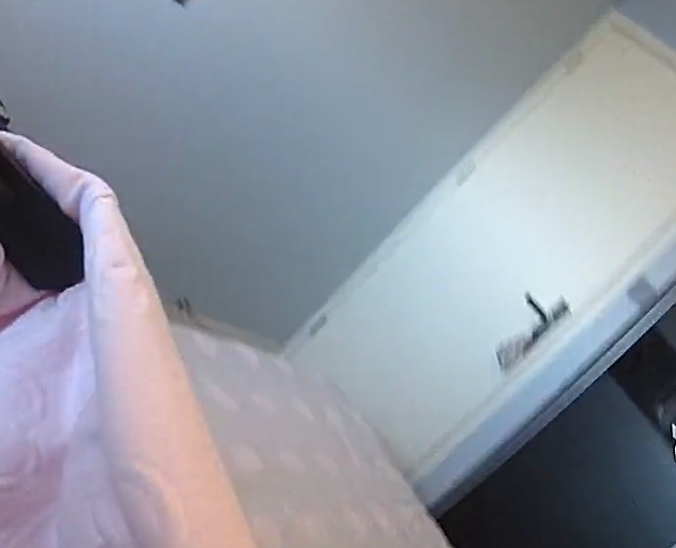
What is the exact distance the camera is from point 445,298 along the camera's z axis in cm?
285.0

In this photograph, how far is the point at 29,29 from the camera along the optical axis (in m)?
1.708

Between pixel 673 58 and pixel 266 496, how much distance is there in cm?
236.0

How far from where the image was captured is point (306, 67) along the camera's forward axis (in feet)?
7.468

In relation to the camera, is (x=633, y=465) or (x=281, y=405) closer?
(x=281, y=405)

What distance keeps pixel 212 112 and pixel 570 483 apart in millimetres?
1730

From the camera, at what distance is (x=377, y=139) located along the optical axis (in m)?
2.652

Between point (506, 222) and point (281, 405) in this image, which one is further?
point (506, 222)

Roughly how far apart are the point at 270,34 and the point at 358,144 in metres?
0.622

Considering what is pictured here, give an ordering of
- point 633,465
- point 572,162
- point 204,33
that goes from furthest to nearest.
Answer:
point 572,162 → point 633,465 → point 204,33

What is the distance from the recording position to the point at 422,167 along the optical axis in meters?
2.868

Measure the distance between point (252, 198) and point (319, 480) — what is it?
1.293m

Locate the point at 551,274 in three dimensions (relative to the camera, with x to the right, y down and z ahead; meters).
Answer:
(0.789, -0.021, 2.642)

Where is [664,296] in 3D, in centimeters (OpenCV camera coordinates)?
(116.6, 3.4, 243.3)

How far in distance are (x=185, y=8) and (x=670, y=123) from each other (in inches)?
69.72

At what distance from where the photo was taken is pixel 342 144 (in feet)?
8.439

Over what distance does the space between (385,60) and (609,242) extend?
1021 millimetres

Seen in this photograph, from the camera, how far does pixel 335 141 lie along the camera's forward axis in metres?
2.549

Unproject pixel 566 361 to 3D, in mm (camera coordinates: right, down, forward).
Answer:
(821, 287, 2519)

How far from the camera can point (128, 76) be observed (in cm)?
196.7

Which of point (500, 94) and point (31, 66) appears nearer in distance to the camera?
point (31, 66)

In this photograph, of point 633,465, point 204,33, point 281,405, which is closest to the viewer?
point 281,405

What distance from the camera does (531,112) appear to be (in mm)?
2880
